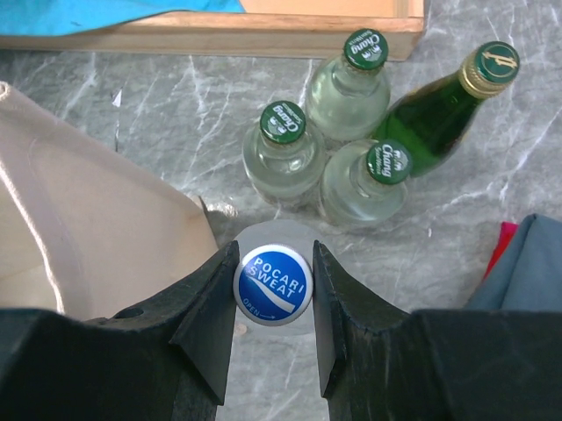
1. How far does the camera sit from pixel (276, 256) (centimeters)?
13 centimeters.
2. Using depth, how far is the Pocari Sweat bottle seen at (275, 282) from pixel (292, 34) (centimeters)?
30 centimeters.
3. What's the front-to-back distance from the Pocari Sweat bottle seen at (275, 282) to pixel (462, 220), relative to the camera (centimeters)?
24 centimeters.
4. Distance, pixel (189, 340) to pixel (462, 220) (centimeters)?
35 centimeters.
